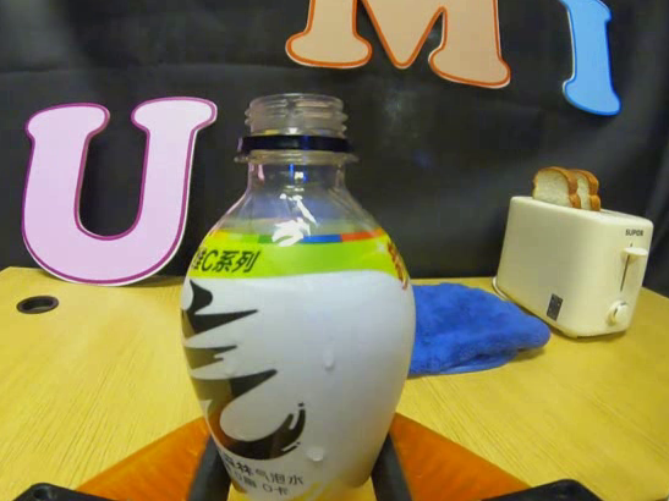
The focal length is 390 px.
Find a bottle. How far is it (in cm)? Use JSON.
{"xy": [295, 302], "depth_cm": 7.7}
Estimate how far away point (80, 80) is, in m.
0.427
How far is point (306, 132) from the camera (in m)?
0.092
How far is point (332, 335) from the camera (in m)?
0.078
